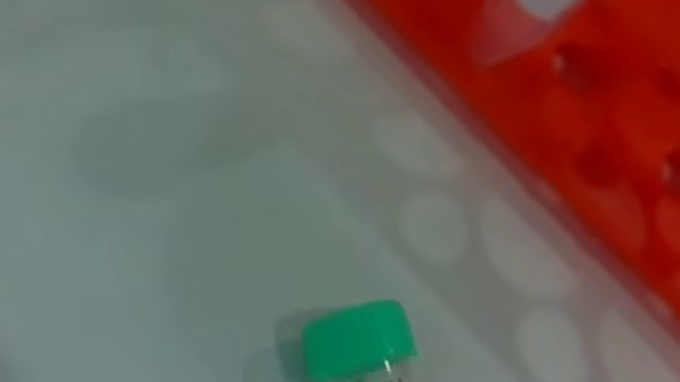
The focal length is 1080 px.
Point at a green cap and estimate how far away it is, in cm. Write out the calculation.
Position in the image: (350, 341)
Edge pixels: (303, 354), (409, 327)
Apparent span = √((409 - 303)² + (354 - 327)²) = 109 px
Real span ≈ 2.0 cm
Distance from the camera = focal length × real span / apparent span = 1080 × 2.0 / 109 = 19.8 cm
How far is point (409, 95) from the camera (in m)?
0.244
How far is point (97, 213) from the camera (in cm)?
21.1
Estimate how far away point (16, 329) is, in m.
0.198
